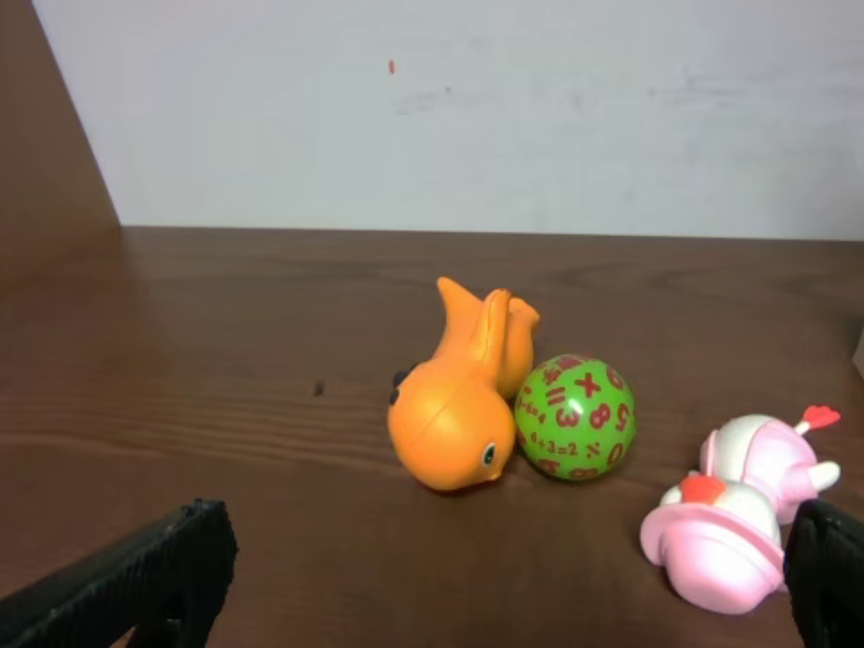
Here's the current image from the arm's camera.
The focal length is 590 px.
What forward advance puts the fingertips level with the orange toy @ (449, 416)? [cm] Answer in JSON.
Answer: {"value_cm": 17.3}
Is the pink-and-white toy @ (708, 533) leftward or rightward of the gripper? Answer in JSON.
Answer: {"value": "right"}
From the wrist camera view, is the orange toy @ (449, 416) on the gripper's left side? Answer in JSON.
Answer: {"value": true}
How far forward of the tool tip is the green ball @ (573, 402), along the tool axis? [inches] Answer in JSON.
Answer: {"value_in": 7.0}
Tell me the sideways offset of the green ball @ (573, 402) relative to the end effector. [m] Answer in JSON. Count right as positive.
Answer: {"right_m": 0.037}
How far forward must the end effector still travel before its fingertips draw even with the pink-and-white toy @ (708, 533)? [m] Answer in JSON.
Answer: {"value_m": 0.110}
